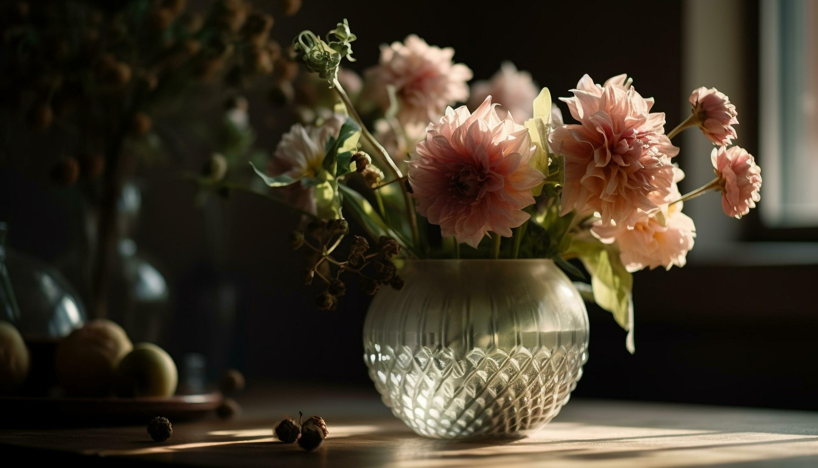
### Depth of the flower stem at (383, 157) from the viewer?
1) 17.4 inches
2) 27.7 inches
3) 44.3 inches
4) 70.8 inches
3

### Depth of the spot at (118, 276) from the viewer?
1) 108.2 inches
2) 63.1 inches
2

### Depth of the green leaf at (608, 282) from the viewer?
1) 45.6 inches
2) 10.6 inches
3) 22.0 inches
1

### Depth of the ribbed glass vase at (476, 346) from the viewer?
1) 41.9 inches
2) 15.2 inches
3) 25.3 inches
1

### Depth of the pale pink bloom at (613, 151) from the viewer?
1) 26.8 inches
2) 58.2 inches
3) 18.2 inches
4) 39.5 inches
4

### Depth of the flower bouquet from the viewer?
1) 64.4 inches
2) 39.6 inches
3) 104.5 inches
2

### How far apart, point to point, are the spot at (643, 56) and the spot at (761, 91)?
1) 2.9 inches
2) 1.5 inches
3) 11.3 inches
4) 5.8 inches
4

